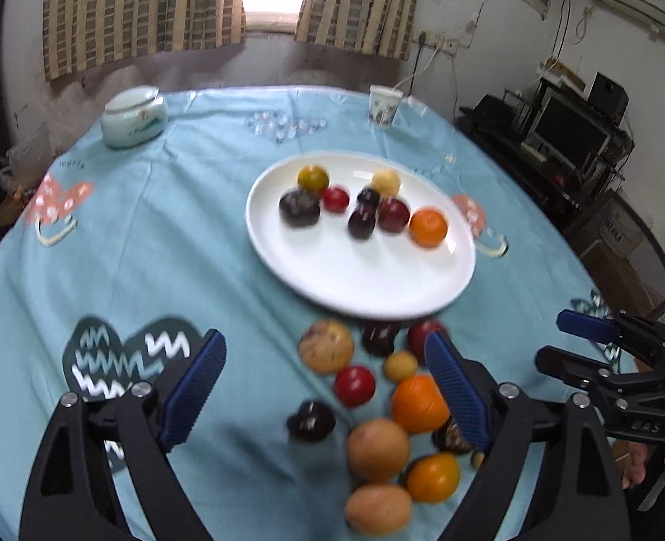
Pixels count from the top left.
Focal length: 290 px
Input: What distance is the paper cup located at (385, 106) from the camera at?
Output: The camera is separated from the paper cup located at (385, 106) by 0.513 meters.
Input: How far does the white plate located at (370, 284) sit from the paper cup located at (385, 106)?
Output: Measured point to point, the paper cup located at (385, 106) and the white plate located at (370, 284) are 0.431 meters apart.
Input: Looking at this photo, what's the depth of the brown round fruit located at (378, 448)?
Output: The estimated depth of the brown round fruit located at (378, 448) from the camera is 0.158 meters.
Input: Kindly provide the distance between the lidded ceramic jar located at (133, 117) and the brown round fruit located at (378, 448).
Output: Going straight from the lidded ceramic jar located at (133, 117) to the brown round fruit located at (378, 448) covers 0.546 meters.
